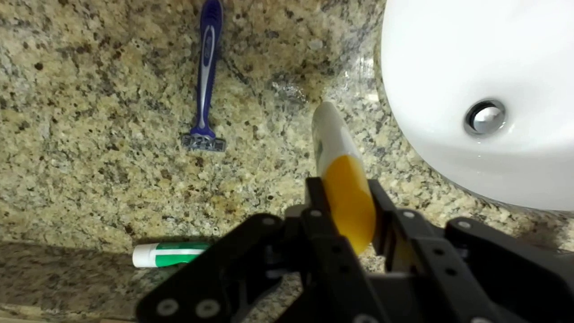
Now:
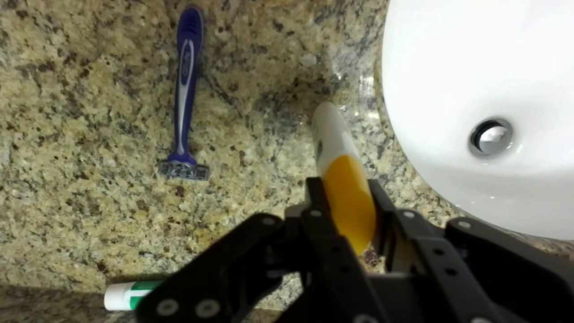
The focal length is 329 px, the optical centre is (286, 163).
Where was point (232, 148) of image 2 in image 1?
[246, 123]
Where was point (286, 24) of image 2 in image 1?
[296, 11]
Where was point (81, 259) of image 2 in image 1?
[111, 223]
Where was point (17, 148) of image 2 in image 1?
[56, 122]
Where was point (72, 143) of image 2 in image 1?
[105, 117]
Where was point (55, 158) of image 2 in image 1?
[90, 131]
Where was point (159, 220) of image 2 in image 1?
[181, 187]
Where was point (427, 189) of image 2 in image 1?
[420, 161]
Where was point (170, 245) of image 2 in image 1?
[190, 210]
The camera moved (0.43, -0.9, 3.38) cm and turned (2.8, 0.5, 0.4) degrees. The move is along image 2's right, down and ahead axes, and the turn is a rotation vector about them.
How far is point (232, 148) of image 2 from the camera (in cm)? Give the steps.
Match in image 1: (246, 123)
Lens distortion: small
Without the rotation = (246, 123) rotated by (-2.8, -0.5, -0.4) degrees = (243, 139)
Parallax in x = 243 - 232 = 11 px
Pixels from centre = 243 - 286 = -43 px
Depth = (focal length * move right - pixels from centre * move ahead) / parallax = (329 * 0.43 - (-43) * 3.38) / 11 = (141.47 - (-145.34)) / 11 = 286.81 / 11 = 26.1 cm
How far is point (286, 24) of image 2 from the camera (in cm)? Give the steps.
Match in image 1: (296, 11)
Lens distortion: small
Without the rotation = (296, 11) rotated by (-2.8, -0.5, -0.4) degrees = (292, 30)
Parallax in x = 292 - 286 = 6 px, too small to triangulate
Estimated depth: about 22.5 cm
